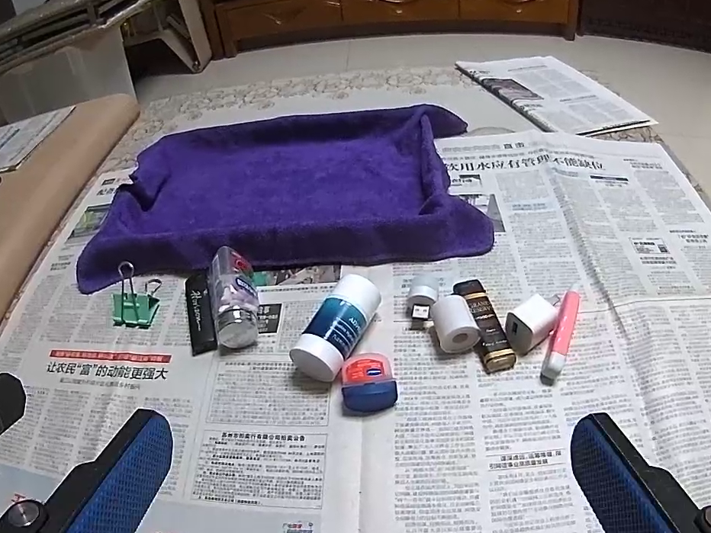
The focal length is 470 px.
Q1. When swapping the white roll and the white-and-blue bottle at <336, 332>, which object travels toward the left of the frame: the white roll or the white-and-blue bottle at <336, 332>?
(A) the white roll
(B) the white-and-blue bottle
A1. A

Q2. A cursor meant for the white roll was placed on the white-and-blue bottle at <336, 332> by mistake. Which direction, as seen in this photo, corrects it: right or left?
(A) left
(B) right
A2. B

